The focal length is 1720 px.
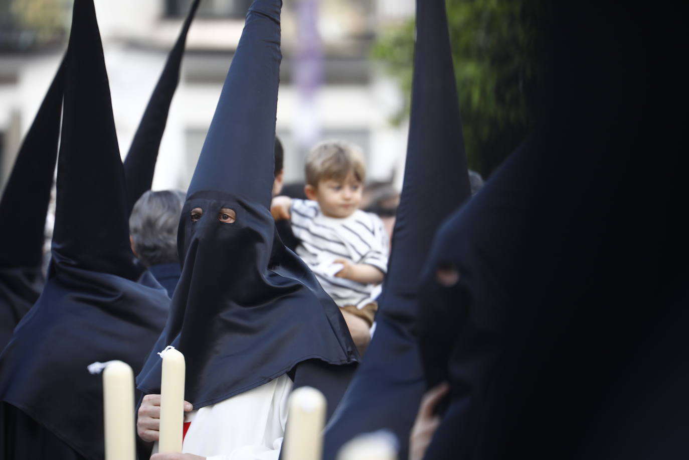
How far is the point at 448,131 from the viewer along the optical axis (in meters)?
3.41

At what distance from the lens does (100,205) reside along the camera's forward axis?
5.78 meters

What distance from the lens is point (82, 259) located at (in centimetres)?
585

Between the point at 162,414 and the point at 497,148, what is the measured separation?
108cm

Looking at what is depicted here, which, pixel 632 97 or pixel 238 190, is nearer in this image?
pixel 632 97

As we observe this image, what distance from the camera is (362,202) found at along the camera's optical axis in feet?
37.0

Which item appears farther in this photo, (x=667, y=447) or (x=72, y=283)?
(x=72, y=283)

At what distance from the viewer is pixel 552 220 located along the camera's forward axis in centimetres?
280

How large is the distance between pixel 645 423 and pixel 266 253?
2173mm

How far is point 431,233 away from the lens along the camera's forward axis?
3.34 metres

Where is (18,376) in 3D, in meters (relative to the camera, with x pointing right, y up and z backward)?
(-1.07, -0.48, -5.62)

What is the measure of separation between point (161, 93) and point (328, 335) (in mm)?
2949

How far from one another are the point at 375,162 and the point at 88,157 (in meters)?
34.2

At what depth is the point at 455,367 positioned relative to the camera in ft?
9.03

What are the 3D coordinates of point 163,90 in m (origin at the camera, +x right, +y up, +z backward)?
(-0.79, 0.61, -7.46)

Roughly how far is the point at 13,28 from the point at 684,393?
36796 mm

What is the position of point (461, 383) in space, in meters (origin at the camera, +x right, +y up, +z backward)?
(0.19, -0.24, -2.73)

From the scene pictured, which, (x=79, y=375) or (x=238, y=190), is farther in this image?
(x=79, y=375)

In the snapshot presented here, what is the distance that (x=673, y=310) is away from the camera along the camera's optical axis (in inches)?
107

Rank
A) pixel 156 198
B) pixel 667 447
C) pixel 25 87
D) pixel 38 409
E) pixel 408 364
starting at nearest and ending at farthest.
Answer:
pixel 667 447
pixel 408 364
pixel 38 409
pixel 156 198
pixel 25 87

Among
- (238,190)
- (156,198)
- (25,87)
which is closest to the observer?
(238,190)

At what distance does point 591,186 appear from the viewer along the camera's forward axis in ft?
9.09

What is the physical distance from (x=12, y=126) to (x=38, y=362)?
1233 inches
